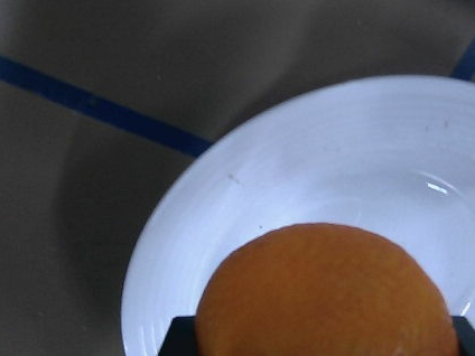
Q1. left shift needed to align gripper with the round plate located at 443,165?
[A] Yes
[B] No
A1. [B]

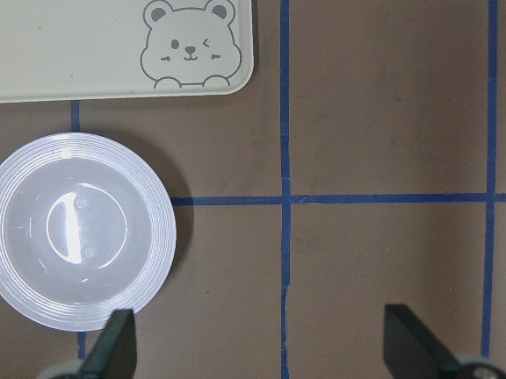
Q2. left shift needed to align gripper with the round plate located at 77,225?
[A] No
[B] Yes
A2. [B]

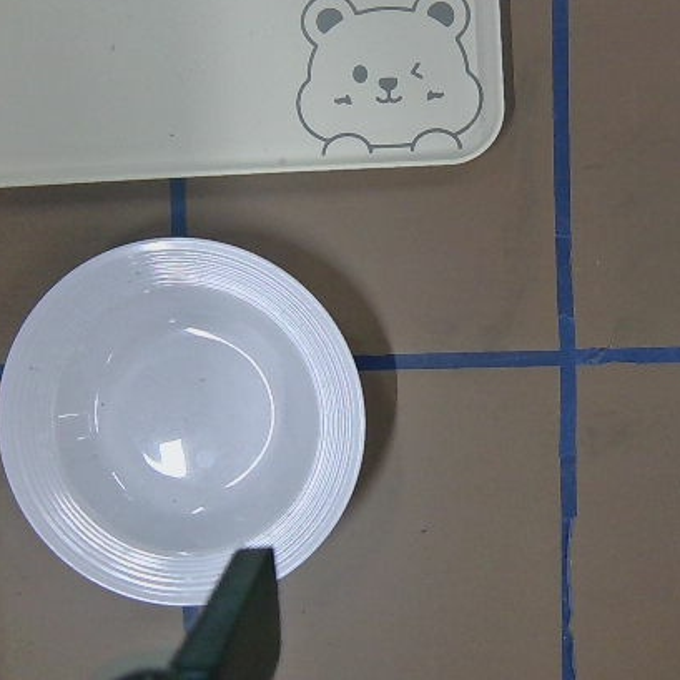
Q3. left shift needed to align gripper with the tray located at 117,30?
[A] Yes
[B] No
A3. [A]

